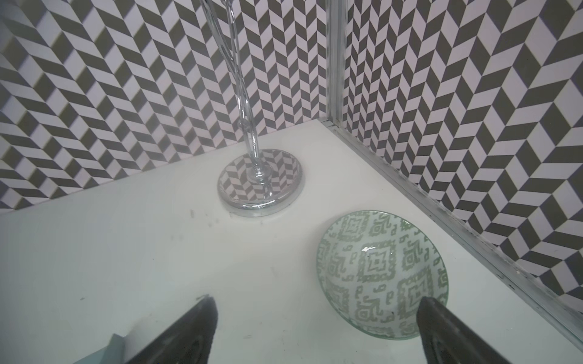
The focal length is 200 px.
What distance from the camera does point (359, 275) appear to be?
8.94 inches

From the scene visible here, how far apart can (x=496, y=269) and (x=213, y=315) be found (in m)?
0.325

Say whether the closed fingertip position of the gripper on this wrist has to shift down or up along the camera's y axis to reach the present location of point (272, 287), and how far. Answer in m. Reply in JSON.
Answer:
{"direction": "down", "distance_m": 0.053}

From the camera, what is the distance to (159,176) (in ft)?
1.295

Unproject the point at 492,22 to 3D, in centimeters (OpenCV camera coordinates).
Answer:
(20.2, -17.2, 22.1)

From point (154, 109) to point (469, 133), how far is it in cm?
50.3

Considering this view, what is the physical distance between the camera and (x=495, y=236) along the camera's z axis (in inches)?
11.43

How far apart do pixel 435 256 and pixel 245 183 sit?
0.261 meters

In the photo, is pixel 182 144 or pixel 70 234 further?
pixel 182 144

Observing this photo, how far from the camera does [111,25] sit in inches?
11.30

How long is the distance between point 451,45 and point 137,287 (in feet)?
1.588

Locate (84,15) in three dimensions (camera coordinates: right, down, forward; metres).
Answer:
(-0.295, -0.217, 0.272)

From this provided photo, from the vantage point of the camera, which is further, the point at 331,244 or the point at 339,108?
the point at 339,108

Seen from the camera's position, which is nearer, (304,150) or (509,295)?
(509,295)

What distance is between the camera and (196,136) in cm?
41.4

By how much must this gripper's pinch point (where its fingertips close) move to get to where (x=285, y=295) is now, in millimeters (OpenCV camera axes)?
(-23, 58, 129)

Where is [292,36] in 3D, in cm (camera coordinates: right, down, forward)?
(-2.6, -28.1, 39.8)

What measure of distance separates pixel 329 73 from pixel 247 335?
47.5 cm

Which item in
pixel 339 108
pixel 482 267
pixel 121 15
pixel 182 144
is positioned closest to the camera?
pixel 482 267

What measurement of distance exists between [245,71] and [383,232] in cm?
36.7

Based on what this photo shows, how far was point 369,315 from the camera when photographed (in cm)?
20.0

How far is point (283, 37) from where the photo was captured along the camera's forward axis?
391 mm

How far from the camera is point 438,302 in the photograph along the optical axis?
8.8 centimetres

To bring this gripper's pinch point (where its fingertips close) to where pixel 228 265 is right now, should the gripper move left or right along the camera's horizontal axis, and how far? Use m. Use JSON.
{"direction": "left", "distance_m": 0.098}

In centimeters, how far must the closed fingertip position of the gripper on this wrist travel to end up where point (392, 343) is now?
14.9

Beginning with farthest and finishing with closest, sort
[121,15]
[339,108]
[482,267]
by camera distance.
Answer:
[339,108] > [121,15] > [482,267]

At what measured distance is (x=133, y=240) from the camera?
0.293m
